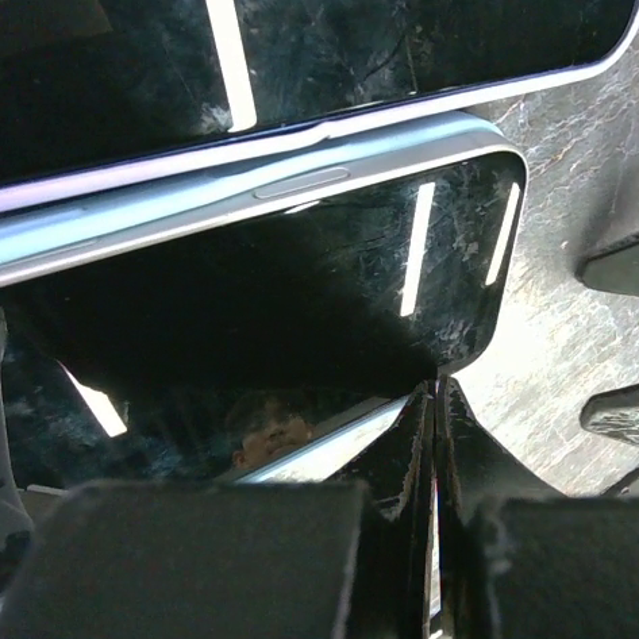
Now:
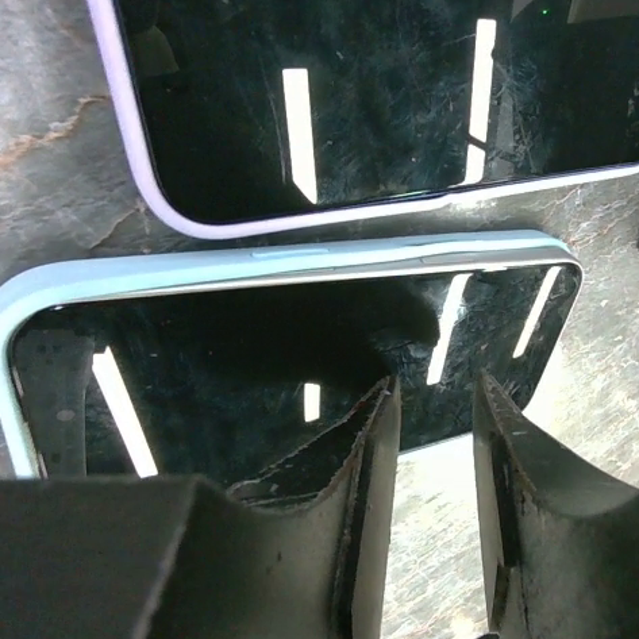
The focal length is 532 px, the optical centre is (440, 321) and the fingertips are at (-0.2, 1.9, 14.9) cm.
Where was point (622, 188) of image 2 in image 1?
[579, 98]
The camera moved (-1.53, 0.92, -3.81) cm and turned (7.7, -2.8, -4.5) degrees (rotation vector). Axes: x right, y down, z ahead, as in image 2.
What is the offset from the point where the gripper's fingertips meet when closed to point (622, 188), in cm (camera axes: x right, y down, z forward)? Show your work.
Match in image 1: (579, 98)
Lens distortion: small
Corrected for the turn = (579, 98) rotated by (-7.7, 2.8, 4.5) degrees = (614, 187)
Shift in x = 614 - 622 = -8 px, too small to triangulate
Depth by eye: about 18.4 cm
Right of the camera = (x - centre x) * depth / focal length = (622 - 440) * 18.4 / 532 = 6.3 cm
Down from the camera = (y - centre y) * depth / focal length = (188 - 321) * 18.4 / 532 = -4.6 cm
Offset = (right, down, depth) - fingertips = (6.3, -4.6, 18.4) - (-0.2, 1.9, 14.9) = (6.5, -6.5, 3.5) cm
Would closing now pinch that exact spot? no
